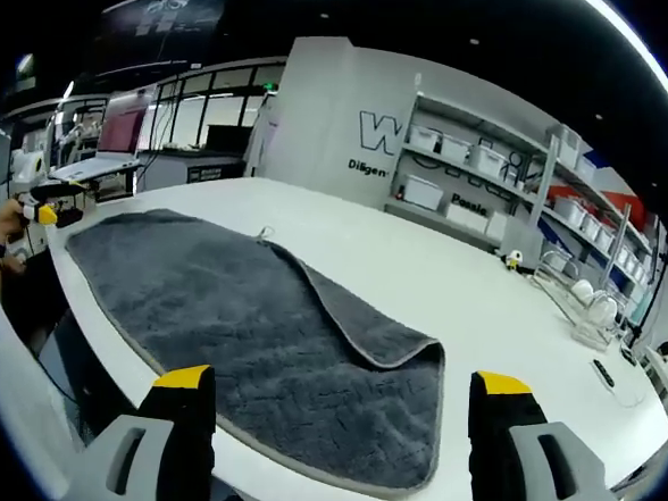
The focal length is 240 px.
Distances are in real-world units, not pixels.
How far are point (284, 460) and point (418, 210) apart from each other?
2.34 m

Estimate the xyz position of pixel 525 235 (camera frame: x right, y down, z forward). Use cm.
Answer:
(173.2, -16.3, 168.1)

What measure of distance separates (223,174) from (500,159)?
2931 mm

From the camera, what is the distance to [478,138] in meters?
2.21

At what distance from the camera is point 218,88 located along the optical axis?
346.9cm

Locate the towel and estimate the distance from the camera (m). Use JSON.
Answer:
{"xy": [220, 311], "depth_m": 0.264}

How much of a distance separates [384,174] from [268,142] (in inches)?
58.16

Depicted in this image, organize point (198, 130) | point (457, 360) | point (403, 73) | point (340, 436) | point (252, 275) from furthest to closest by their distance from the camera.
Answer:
point (198, 130) → point (403, 73) → point (252, 275) → point (457, 360) → point (340, 436)

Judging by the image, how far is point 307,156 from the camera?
2.80 meters

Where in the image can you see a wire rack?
[576, 302]

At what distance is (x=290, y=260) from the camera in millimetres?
426

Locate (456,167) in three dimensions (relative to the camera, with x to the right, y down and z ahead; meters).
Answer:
(1.398, -0.976, 2.414)

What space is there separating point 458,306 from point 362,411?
1.134ft

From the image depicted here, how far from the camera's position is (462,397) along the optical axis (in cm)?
22.2

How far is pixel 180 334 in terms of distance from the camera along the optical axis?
0.21 m

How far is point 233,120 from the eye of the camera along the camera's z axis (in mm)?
3584

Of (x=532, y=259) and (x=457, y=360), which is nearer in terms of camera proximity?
(x=457, y=360)

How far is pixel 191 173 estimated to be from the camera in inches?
81.85

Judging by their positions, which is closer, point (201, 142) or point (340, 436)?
point (340, 436)
